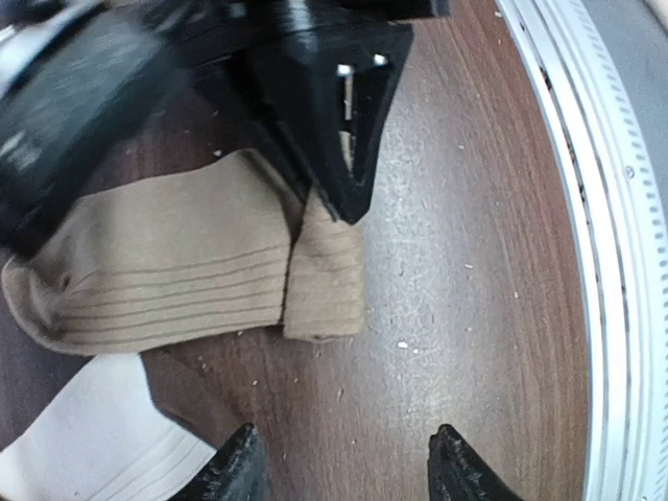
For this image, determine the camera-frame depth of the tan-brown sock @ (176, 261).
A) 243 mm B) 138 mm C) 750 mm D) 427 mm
B
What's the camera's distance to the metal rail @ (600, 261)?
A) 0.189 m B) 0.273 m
A
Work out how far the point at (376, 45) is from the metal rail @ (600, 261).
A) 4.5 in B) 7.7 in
B
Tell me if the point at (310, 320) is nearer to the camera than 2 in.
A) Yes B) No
B
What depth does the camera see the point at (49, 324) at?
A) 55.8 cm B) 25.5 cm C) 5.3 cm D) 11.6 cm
D
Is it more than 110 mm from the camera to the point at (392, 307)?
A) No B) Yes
B
